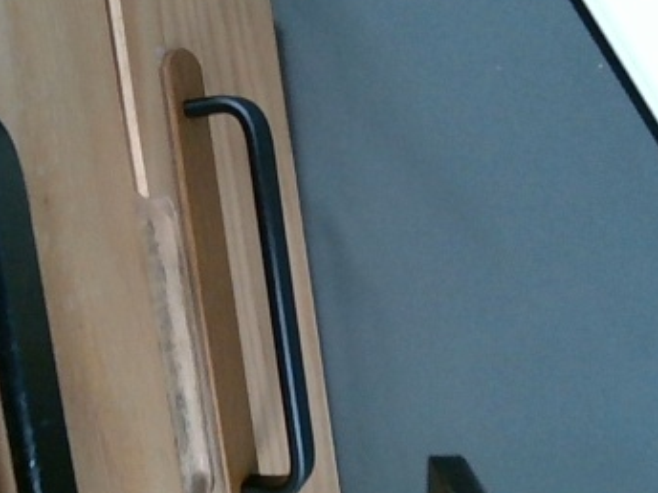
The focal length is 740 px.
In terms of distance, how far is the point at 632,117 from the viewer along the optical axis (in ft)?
1.207

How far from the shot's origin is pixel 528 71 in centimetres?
37.7

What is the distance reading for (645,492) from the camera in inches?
15.61

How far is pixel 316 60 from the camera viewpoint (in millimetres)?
409

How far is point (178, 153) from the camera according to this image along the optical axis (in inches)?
11.33

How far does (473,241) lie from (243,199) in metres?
0.134

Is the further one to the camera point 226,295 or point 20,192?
point 226,295

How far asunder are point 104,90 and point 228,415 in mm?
142

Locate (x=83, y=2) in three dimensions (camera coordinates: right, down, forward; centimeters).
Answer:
(-8.4, -8.3, 24.0)

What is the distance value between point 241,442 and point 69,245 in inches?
5.14

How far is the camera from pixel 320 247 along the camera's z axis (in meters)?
0.427

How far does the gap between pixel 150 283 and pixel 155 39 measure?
0.096 meters

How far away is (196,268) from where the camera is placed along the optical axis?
0.955 feet

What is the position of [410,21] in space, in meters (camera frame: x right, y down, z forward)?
(0.042, -0.118, 0.389)

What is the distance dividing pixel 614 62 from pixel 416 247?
0.440 feet

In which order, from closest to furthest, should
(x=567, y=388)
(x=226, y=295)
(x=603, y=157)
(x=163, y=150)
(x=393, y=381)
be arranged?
(x=163, y=150) < (x=226, y=295) < (x=603, y=157) < (x=567, y=388) < (x=393, y=381)

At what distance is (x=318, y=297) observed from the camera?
0.433 metres

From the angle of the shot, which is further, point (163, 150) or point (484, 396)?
point (484, 396)

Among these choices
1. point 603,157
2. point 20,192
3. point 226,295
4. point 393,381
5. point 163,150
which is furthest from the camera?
point 393,381

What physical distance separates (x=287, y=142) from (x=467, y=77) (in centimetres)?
10.2

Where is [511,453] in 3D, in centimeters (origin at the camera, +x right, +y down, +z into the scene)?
(9.7, 11.2, 41.4)

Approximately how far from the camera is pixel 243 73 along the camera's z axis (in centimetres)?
35.8

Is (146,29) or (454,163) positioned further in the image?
(454,163)
